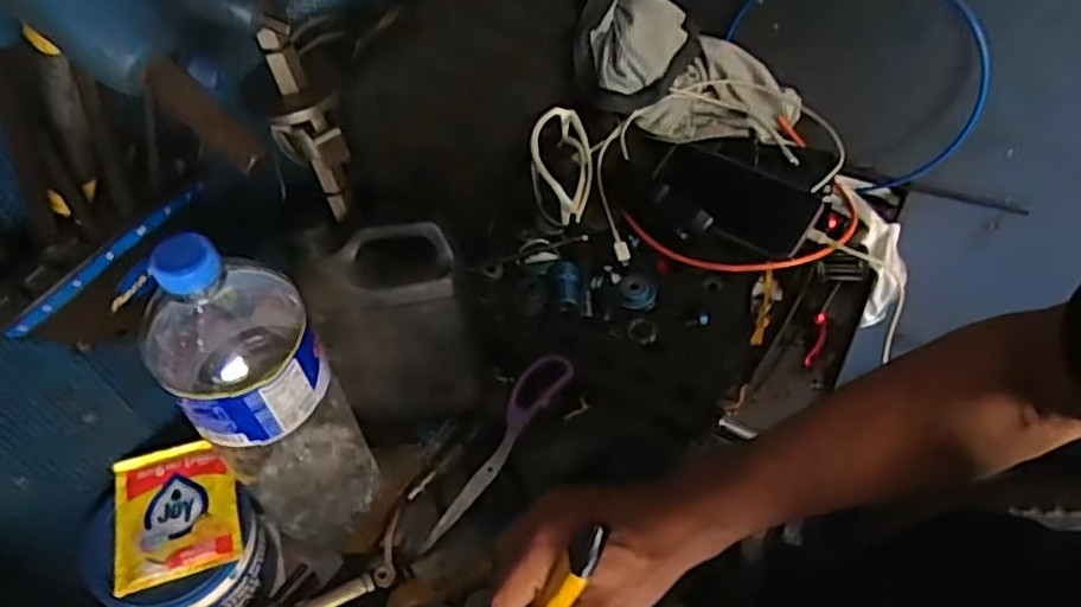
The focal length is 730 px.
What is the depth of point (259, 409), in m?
0.44
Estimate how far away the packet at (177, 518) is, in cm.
49.9
